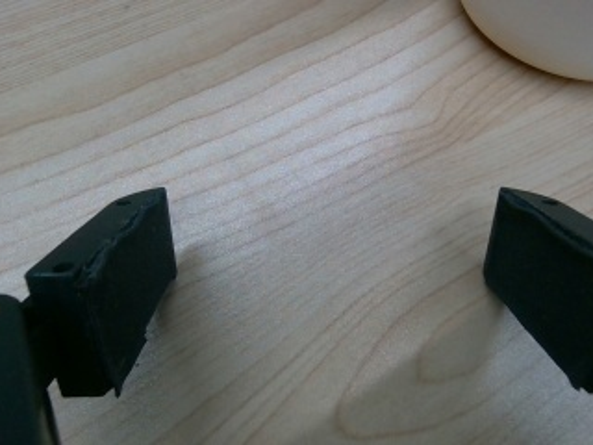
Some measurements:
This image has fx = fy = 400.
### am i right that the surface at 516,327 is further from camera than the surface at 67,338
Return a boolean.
True

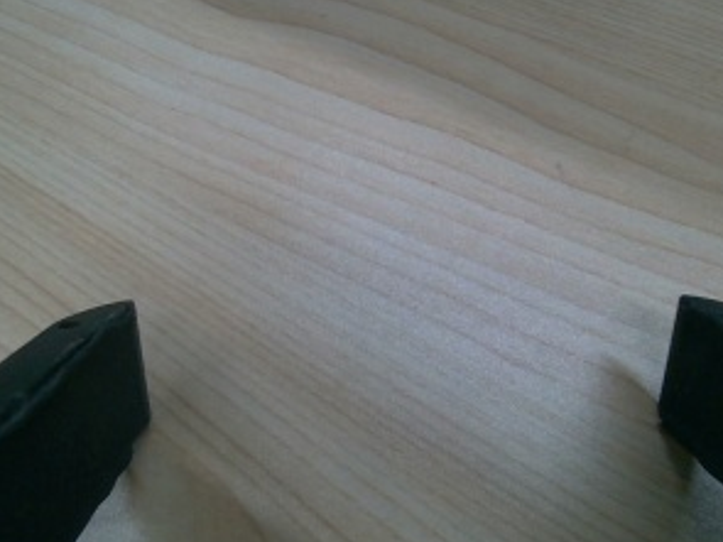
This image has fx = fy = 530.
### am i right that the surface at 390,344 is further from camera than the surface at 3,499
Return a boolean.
True

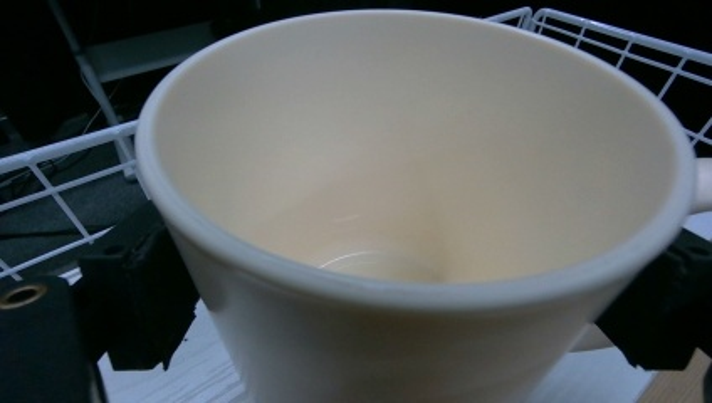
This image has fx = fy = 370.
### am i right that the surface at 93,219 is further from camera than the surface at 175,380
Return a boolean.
True

